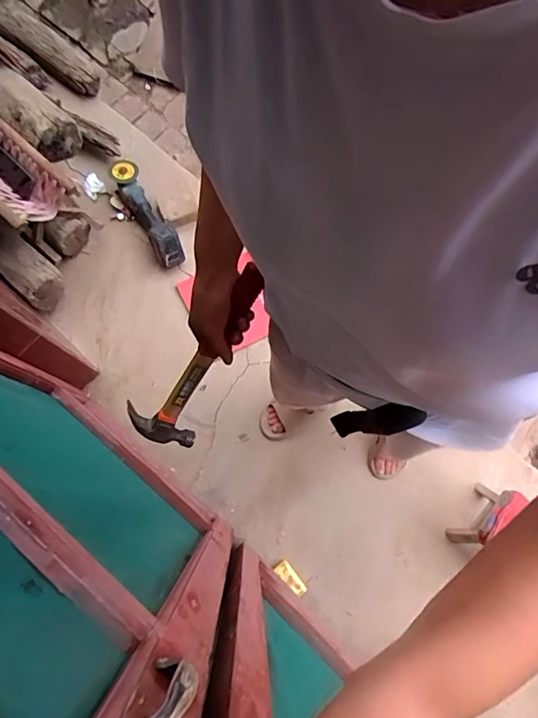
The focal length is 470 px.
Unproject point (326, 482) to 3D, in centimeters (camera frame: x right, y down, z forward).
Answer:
(17.1, 36.4, 139.4)

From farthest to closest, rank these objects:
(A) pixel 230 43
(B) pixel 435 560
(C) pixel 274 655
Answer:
1. (B) pixel 435 560
2. (C) pixel 274 655
3. (A) pixel 230 43

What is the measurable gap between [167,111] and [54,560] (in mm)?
2088

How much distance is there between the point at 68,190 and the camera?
3.970ft

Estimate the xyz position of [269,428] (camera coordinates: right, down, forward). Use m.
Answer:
(0.001, 0.206, 1.408)

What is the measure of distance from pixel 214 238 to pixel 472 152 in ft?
1.232

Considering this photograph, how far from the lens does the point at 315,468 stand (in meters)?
1.401

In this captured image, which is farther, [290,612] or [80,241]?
[80,241]

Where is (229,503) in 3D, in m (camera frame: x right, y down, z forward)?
(-0.117, 0.422, 1.380)

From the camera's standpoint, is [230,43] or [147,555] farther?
[147,555]

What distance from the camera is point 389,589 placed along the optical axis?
1289 millimetres

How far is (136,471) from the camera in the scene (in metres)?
1.107

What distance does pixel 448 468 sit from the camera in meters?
1.422

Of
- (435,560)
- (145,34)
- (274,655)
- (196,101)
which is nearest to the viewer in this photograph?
(196,101)

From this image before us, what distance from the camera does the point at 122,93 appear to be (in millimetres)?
2060

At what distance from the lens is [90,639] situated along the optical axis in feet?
1.154

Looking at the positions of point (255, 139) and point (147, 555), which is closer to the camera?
point (255, 139)

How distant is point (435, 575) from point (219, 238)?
3.910ft

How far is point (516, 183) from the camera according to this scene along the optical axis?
0.547 feet

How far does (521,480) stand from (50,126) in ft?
5.443

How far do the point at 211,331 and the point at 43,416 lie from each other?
0.543m

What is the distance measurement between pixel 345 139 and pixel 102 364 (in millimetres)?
1379

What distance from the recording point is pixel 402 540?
4.415 ft
